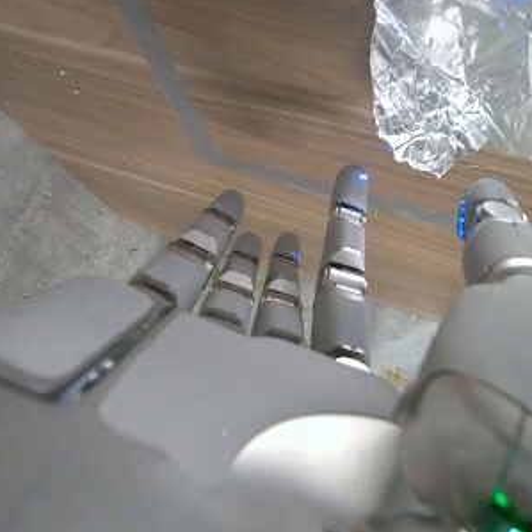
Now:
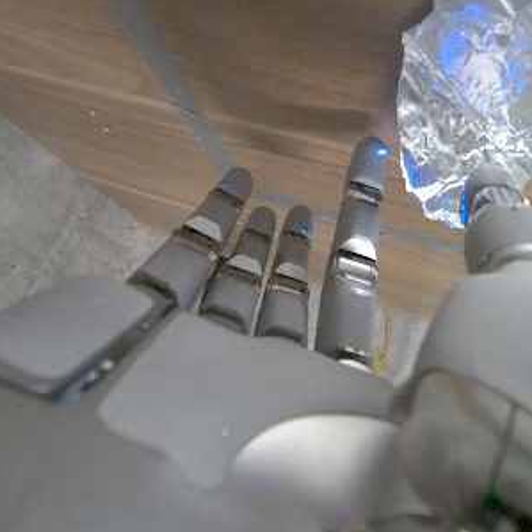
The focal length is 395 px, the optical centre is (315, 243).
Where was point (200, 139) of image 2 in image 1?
[169, 98]
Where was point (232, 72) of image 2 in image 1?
[199, 15]
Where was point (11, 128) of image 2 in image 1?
out of view
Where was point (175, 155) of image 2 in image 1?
[144, 119]
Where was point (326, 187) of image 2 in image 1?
[291, 148]
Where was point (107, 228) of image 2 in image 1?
[74, 210]
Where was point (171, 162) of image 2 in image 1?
[141, 128]
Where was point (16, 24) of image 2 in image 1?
out of view
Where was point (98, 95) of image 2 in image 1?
[68, 50]
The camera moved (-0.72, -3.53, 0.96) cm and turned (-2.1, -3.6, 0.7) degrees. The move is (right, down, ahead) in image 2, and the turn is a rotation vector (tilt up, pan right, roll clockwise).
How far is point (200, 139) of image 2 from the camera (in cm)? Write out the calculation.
Match in image 1: (169, 98)
Lens distortion: small, but non-square pixels can throw off triangulation
Estimated depth ≈ 25.3 cm
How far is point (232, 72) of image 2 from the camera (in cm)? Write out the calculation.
Match in image 1: (199, 15)
Lens distortion: small, but non-square pixels can throw off triangulation
Estimated depth ≈ 17.9 cm
